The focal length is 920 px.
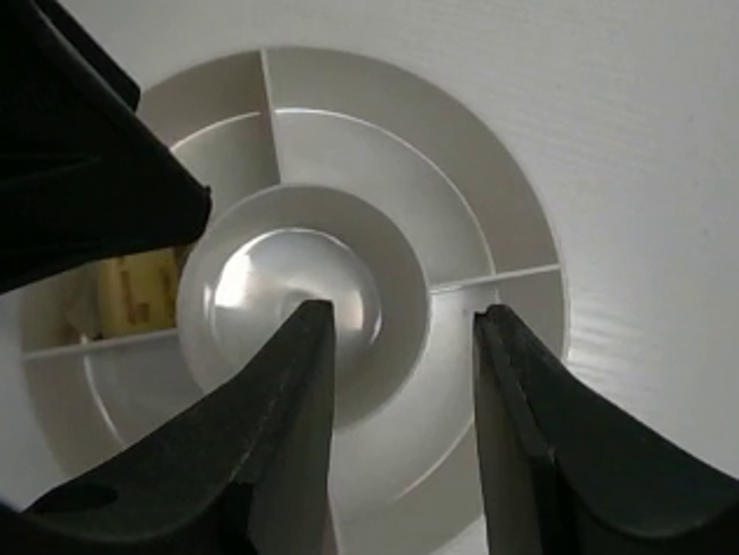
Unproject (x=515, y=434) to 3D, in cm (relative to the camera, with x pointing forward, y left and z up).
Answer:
(9.3, -1.5, -1.5)

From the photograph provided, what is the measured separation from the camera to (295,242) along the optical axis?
0.232 m

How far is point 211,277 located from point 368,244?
3.9 centimetres

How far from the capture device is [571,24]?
1.179ft

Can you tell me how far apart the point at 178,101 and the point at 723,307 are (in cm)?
22.7

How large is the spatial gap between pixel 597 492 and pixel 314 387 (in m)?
0.050

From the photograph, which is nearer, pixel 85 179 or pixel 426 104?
pixel 85 179

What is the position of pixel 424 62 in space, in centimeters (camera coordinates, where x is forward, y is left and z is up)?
(35.1, -2.1, 8.4)

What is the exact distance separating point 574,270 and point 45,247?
222 mm

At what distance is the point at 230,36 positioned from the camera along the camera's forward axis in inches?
13.53

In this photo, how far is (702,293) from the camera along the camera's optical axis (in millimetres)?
359

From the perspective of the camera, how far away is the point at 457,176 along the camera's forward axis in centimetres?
26.5

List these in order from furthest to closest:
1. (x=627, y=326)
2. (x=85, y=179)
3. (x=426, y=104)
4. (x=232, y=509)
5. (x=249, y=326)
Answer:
(x=627, y=326) → (x=426, y=104) → (x=249, y=326) → (x=85, y=179) → (x=232, y=509)

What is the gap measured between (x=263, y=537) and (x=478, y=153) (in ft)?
0.643

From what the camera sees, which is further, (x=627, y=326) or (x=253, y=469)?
(x=627, y=326)

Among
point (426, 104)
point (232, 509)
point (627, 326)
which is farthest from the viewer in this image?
point (627, 326)

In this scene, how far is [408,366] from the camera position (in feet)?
0.745

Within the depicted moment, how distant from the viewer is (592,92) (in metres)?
0.359

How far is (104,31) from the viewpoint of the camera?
0.337 m

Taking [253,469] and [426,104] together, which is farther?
[426,104]

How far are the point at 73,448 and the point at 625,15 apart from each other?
0.860 ft

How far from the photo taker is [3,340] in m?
0.329

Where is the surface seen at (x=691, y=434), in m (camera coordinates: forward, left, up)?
(0.355, -0.124, -0.060)
